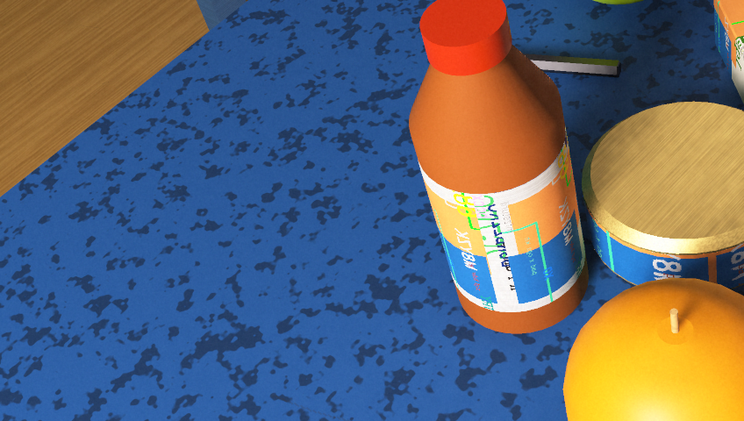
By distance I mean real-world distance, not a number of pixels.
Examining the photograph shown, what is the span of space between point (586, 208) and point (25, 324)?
26.7 cm

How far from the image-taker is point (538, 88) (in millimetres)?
415

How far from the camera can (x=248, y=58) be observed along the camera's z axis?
25.66 inches

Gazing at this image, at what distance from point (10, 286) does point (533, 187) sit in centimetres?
28.3

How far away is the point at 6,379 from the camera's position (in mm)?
534

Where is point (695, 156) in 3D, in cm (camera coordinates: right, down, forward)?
(13.2, -2.2, 48.0)

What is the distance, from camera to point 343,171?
0.574m

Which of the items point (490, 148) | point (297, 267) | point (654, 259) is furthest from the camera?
point (297, 267)

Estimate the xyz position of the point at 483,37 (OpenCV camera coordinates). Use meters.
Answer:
(0.037, -0.058, 0.390)

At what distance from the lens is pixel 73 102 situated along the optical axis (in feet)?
6.973

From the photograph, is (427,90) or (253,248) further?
(253,248)

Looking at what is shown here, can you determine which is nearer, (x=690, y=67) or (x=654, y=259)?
(x=654, y=259)

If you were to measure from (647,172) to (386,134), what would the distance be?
0.491 ft

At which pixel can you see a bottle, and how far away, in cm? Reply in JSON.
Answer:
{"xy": [497, 171], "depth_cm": 41.4}

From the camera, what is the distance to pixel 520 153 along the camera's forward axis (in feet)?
1.350

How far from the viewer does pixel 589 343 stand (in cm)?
39.7

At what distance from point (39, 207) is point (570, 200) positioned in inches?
11.62

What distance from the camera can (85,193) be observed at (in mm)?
608
